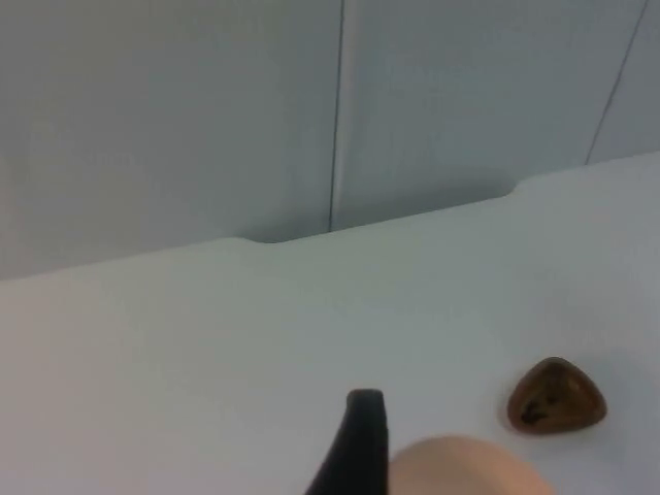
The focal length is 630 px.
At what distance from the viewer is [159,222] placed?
27.52 inches

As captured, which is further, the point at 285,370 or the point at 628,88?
the point at 628,88

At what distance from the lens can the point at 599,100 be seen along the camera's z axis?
82.3cm

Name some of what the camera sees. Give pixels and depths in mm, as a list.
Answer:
- cup (557, 396): 583 mm
- bowl (463, 470): 488 mm

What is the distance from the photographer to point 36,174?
1.990 feet

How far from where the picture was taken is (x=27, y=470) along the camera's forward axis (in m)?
0.527

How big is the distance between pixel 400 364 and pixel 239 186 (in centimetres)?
26.4

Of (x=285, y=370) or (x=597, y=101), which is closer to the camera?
(x=285, y=370)

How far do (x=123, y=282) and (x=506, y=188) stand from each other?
0.518 meters

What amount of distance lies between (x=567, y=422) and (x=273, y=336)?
0.288 meters

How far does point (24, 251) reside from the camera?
2.170 ft

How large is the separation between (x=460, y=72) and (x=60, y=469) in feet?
1.839

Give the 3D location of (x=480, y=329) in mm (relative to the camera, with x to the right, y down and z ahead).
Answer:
(154, 75, 668)

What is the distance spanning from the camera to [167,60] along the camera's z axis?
575 millimetres

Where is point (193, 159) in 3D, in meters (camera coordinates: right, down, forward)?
(-0.146, -0.103, 0.658)

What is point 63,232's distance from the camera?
26.09 inches

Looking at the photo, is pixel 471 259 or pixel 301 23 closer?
pixel 301 23

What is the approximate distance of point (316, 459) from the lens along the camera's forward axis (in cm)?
54.8
